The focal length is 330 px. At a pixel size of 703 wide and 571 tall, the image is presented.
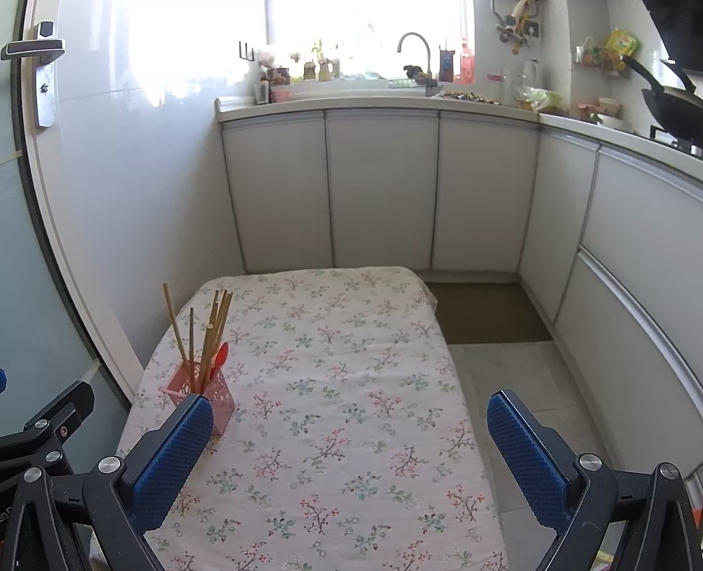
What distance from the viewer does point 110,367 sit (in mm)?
443

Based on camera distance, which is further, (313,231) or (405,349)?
(313,231)

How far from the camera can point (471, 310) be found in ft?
4.036

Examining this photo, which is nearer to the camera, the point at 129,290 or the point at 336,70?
the point at 129,290

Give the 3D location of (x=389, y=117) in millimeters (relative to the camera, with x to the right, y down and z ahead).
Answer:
(128, -616, 1004)

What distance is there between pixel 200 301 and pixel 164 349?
0.193m

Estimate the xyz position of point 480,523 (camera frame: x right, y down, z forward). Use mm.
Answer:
(170, 301, 333)

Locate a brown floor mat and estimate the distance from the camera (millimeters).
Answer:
(483, 311), 1227 millimeters

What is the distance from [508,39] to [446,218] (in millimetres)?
1101

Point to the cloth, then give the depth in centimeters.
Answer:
[351, 395], 53.6 centimeters

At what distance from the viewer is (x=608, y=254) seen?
26.47 inches

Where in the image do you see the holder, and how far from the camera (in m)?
[222,404], 0.466 m

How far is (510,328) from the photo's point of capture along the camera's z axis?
44.57 inches

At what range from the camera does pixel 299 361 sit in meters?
0.614

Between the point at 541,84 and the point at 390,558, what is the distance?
5.953 ft

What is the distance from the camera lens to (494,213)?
116.9 centimetres

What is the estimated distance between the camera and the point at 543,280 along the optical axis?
42.32 inches

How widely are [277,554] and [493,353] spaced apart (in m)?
0.932

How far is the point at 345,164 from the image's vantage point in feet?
3.633

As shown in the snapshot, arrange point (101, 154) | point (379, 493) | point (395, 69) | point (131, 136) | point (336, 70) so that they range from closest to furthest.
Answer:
point (379, 493), point (101, 154), point (131, 136), point (395, 69), point (336, 70)
